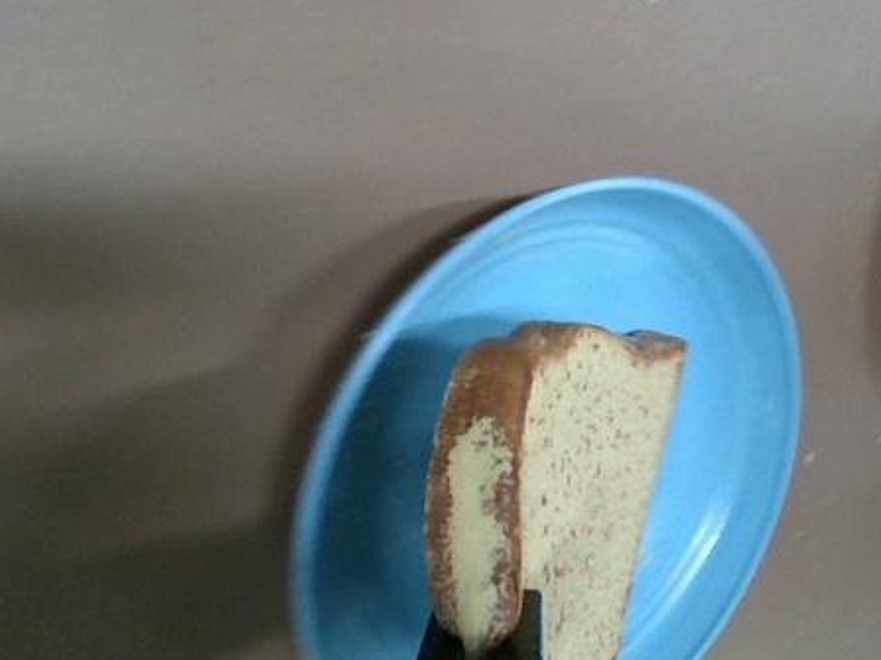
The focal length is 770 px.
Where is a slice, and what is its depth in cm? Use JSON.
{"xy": [556, 410], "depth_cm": 16.2}
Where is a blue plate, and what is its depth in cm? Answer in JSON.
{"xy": [621, 257], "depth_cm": 24.6}
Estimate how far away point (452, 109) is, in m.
0.211
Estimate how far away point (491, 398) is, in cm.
13.5
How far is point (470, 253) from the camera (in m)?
0.205
